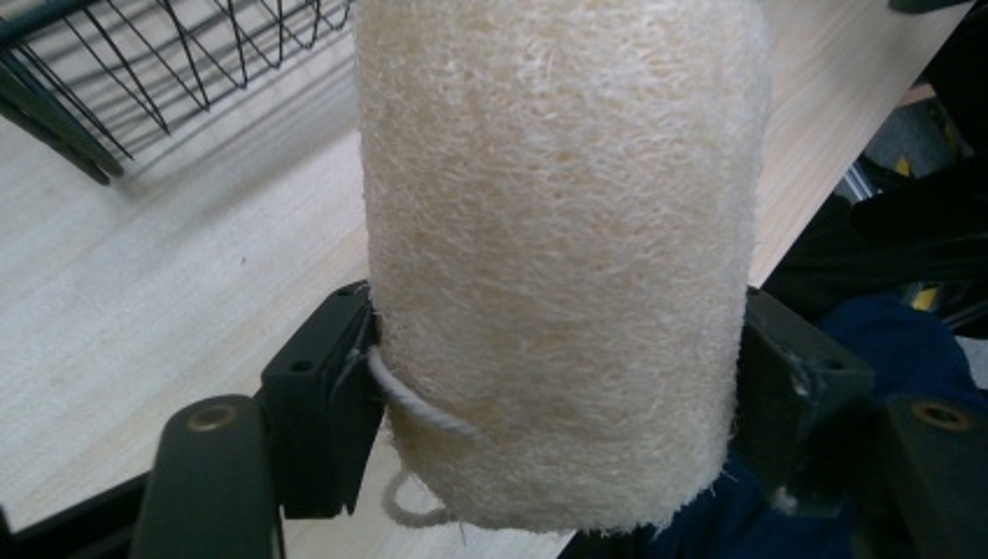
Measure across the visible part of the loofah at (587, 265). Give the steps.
Actual size ≈ 5.3 cm
Endpoints: (371, 265), (746, 265)
Apparent size = 746 − 371 = 375 px
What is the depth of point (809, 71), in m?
0.275
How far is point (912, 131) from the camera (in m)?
1.307
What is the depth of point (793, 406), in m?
0.069
